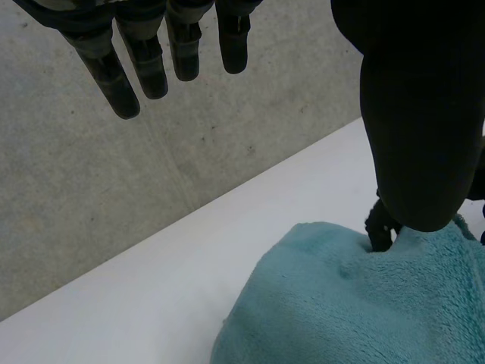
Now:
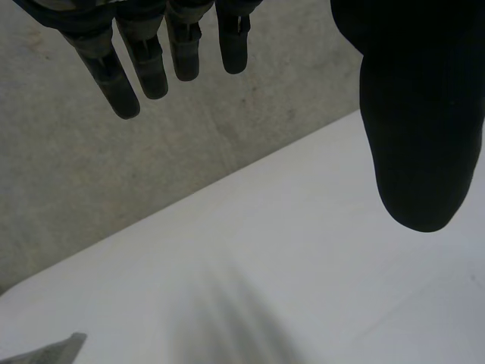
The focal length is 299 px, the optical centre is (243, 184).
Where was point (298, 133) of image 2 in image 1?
[258, 168]
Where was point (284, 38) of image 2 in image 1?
[240, 79]
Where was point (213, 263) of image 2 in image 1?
[167, 314]
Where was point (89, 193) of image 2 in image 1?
[43, 240]
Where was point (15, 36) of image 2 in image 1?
out of view
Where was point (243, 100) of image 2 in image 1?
[203, 138]
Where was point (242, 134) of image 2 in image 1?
[203, 171]
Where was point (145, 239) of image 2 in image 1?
[103, 286]
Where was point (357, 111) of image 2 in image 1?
[315, 142]
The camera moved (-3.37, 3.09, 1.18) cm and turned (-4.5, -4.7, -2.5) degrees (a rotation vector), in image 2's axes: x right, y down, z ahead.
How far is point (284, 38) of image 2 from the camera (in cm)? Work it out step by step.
In image 1: (240, 79)
Lens distortion: small
Without the rotation = (240, 79) rotated by (4.5, 4.7, 2.5) degrees = (270, 52)
Shift in x = 270 - 284 = -14 px
Pixels from centre = 270 - 243 = 27 px
Depth = (focal length · move right - pixels from centre · move ahead) / shift = (299 · (-3.37) - 27 · 1.18) / (-14) = (-1007.63 - 31.86) / (-14) = -1039.49 / (-14) = 74.2 cm
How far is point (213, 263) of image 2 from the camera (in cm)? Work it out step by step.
In image 1: (167, 314)
Lens distortion: small
Without the rotation = (167, 314) rotated by (4.5, 4.7, 2.5) degrees = (190, 282)
Shift in x = 190 - 213 = -23 px
Pixels from centre = 190 - 243 = -53 px
Depth = (focal length · move right - pixels from centre · move ahead) / shift = (299 · (-3.37) - (-53) · 1.18) / (-23) = (-1007.63 - (-62.54)) / (-23) = -945.09 / (-23) = 41.1 cm
